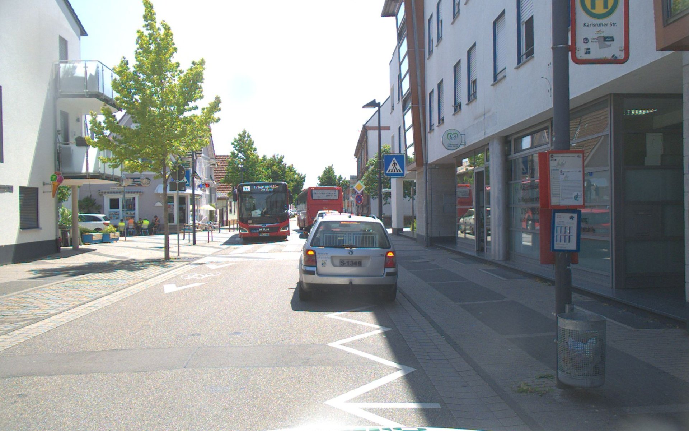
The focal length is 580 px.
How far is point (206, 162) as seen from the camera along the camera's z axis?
52.1 metres

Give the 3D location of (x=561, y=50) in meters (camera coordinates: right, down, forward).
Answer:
(1.78, -1.30, 4.88)

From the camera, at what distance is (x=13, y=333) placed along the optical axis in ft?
26.2

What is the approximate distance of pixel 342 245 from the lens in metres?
9.46

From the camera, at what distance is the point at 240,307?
9.28 metres

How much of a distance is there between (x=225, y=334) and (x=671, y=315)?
565 cm

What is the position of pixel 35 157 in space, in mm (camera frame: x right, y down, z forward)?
(-11070, -1838, 20387)

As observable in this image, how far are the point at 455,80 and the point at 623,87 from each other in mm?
9849

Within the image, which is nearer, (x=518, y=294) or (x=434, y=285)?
(x=518, y=294)

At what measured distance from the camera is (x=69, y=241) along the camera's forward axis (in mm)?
26899

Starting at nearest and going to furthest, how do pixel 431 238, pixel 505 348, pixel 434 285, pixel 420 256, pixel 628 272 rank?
pixel 505 348 < pixel 628 272 < pixel 434 285 < pixel 420 256 < pixel 431 238

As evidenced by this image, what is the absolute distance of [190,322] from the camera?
8234mm

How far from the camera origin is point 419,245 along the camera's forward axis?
22842 mm

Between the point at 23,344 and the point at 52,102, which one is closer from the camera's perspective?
the point at 23,344

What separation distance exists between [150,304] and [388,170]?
1181cm

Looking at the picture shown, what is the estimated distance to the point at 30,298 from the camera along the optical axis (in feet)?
36.8

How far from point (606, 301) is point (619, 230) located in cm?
129

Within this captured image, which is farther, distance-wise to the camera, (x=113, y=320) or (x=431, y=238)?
(x=431, y=238)

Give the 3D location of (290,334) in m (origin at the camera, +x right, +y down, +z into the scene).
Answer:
(-0.75, 1.46, 7.30)

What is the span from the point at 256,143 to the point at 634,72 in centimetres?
5347

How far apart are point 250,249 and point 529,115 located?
15.1 meters

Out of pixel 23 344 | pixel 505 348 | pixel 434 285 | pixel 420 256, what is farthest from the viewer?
pixel 420 256

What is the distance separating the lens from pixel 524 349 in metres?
6.28
